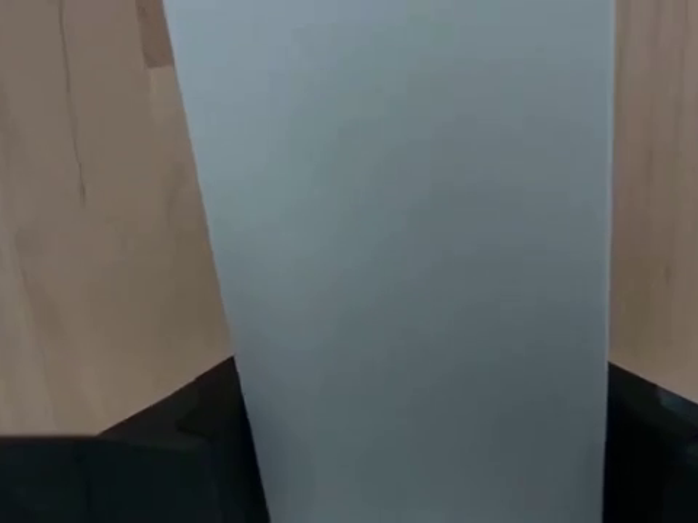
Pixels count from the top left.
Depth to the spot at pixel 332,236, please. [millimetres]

Maybe 64 millimeters.

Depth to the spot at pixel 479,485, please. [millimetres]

Looks like 71 millimeters.

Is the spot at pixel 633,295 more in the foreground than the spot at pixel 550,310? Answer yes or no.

No

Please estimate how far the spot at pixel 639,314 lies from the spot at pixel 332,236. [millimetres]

Looks like 94 millimeters.

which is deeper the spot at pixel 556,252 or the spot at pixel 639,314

Looks like the spot at pixel 639,314.

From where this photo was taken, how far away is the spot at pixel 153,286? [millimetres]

It's 131 millimeters away.

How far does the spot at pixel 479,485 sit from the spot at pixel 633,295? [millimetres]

I get 73 millimeters.

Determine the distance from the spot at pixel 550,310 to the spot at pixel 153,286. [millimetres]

Around 105 millimeters.

